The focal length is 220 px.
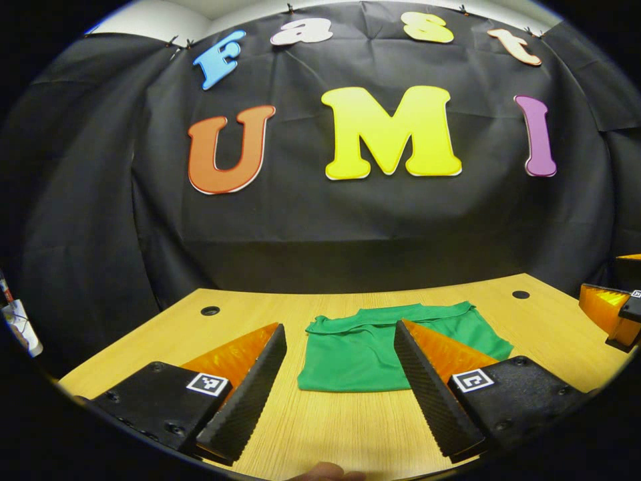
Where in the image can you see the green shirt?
(361, 351)

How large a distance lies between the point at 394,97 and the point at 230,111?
0.49 meters

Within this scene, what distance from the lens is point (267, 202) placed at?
54.6 cm

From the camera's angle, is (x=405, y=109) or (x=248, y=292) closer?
(x=405, y=109)

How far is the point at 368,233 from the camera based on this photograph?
0.52 m

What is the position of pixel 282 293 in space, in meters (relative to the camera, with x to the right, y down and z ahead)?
(-0.116, 0.175, 0.604)

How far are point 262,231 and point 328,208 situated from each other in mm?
189

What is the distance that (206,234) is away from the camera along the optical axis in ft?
1.95

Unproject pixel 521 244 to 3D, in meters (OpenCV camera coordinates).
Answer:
(0.623, 0.013, 0.450)

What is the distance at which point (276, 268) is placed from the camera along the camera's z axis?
0.58 metres

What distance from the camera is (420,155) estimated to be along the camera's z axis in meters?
0.45

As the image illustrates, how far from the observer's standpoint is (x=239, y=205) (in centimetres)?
56.0

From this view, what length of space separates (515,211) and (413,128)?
41.3 centimetres

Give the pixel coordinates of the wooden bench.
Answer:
(338, 427)

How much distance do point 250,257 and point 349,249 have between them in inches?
10.94

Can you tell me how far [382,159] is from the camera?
1.558 ft

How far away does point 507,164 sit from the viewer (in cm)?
40.3
